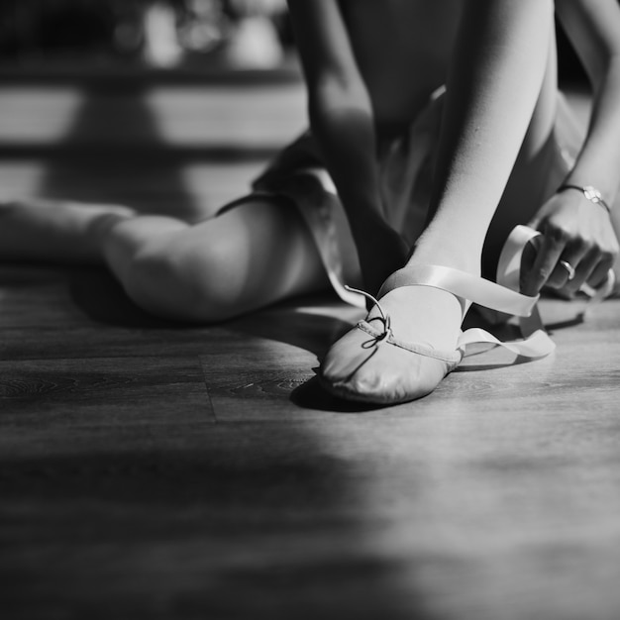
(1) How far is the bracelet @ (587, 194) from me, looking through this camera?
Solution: 130.7 centimetres.
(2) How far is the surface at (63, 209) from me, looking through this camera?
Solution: 171.0 centimetres.
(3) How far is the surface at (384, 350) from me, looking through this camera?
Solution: 114.8 centimetres.
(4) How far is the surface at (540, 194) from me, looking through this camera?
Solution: 143.0 centimetres.
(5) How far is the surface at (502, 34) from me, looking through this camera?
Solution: 125.6 centimetres.
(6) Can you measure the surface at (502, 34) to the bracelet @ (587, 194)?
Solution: 17.7 centimetres.
